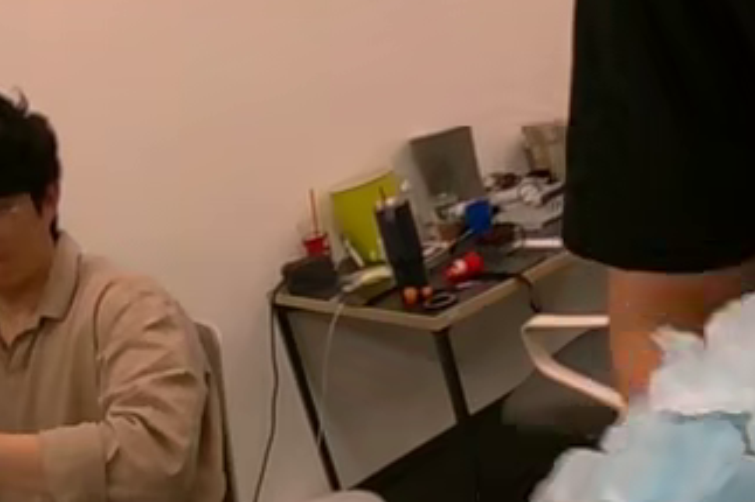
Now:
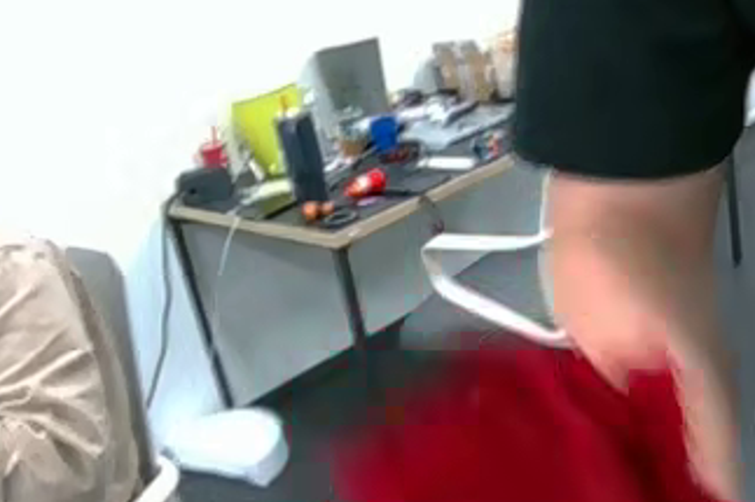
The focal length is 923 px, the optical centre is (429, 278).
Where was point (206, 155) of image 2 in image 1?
[309, 245]
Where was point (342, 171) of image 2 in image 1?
[440, 255]
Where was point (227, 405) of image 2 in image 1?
[334, 487]
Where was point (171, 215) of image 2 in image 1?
[277, 304]
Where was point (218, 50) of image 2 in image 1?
[318, 145]
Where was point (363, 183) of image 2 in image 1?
[460, 266]
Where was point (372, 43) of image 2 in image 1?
[465, 130]
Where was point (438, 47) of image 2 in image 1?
[528, 130]
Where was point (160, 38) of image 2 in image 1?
[264, 137]
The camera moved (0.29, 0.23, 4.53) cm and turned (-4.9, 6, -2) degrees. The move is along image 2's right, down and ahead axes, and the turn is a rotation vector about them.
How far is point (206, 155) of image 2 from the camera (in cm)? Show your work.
Match in image 1: (309, 245)
Lens distortion: small
Without the rotation = (309, 245) rotated by (4.9, -6, 2) degrees = (210, 158)
Shift in x = 210 - 206 = 4 px, too small to triangulate
Estimated depth ≈ 247.0 cm
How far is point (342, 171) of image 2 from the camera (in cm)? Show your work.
Match in image 1: (440, 255)
Lens distortion: small
Without the rotation = (440, 255) rotated by (4.9, -6, 2) degrees = (345, 174)
Shift in x = 345 - 342 = 3 px, too small to triangulate
Estimated depth ≈ 237.2 cm
